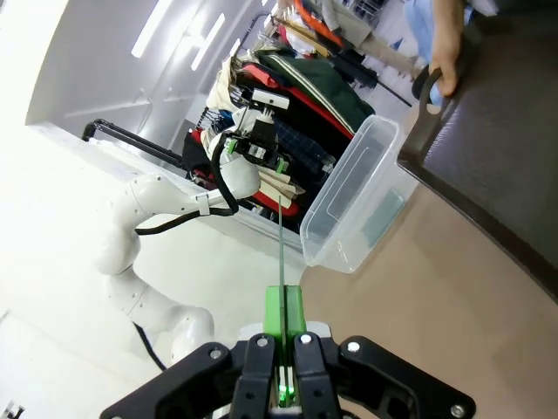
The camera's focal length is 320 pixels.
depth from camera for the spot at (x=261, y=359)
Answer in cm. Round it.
11
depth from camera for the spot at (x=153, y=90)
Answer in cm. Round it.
370
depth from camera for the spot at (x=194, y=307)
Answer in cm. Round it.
85
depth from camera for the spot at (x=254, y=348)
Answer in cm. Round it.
11
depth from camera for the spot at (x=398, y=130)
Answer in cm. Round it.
51
